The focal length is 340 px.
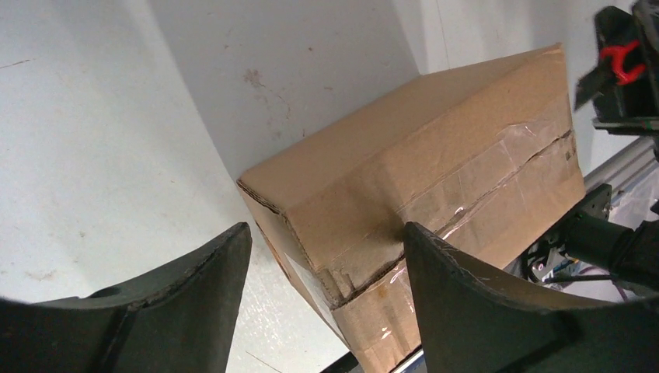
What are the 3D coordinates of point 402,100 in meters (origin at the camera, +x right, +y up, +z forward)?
(0.046, 0.056, 0.217)

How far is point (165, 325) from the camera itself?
0.07 meters

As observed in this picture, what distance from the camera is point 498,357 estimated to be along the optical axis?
6.6cm

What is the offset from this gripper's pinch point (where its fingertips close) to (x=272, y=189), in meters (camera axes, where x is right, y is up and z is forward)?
(-0.026, 0.016, 0.009)

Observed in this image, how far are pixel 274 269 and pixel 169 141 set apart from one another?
4.83 inches

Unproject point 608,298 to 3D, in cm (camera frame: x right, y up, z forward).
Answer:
(47.1, -18.8, 56.2)

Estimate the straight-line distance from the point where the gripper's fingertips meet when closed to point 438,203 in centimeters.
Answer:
5.4

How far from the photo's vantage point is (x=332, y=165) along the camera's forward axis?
0.505 ft

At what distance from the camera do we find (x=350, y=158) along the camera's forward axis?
150 mm

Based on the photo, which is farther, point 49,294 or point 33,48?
point 49,294

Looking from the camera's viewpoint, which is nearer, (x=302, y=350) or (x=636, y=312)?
(x=636, y=312)

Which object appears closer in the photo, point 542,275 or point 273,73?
point 273,73

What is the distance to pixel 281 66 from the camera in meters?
0.22

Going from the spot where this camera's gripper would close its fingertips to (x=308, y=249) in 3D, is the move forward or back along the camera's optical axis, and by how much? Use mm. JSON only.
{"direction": "back", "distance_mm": 18}

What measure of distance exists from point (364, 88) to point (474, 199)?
0.434 feet

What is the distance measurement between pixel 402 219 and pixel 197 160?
0.14m

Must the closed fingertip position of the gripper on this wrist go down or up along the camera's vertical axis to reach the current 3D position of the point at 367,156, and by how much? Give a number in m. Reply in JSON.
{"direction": "up", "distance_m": 0.031}

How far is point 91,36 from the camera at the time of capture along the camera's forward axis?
0.17 metres

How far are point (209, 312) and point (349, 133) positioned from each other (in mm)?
132

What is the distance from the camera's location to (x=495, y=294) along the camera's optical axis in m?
0.07

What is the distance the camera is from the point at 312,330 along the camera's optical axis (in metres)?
0.30

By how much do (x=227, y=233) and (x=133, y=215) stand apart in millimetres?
116

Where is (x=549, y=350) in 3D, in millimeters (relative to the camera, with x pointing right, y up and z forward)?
(36, -27, 54)

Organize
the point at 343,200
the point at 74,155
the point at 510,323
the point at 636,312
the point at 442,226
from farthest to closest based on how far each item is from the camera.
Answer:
the point at 74,155 > the point at 442,226 > the point at 343,200 > the point at 510,323 > the point at 636,312

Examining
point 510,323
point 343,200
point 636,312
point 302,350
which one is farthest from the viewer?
point 302,350

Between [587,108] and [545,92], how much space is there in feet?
1.07

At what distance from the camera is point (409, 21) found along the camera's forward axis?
10.36 inches
